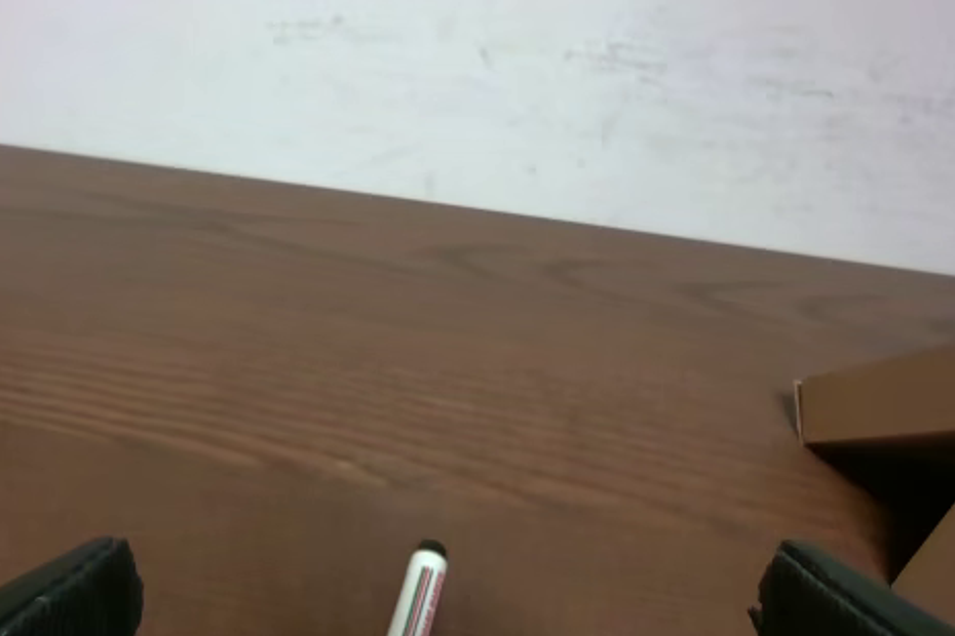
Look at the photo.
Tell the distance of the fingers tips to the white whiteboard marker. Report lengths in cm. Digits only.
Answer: 18.4
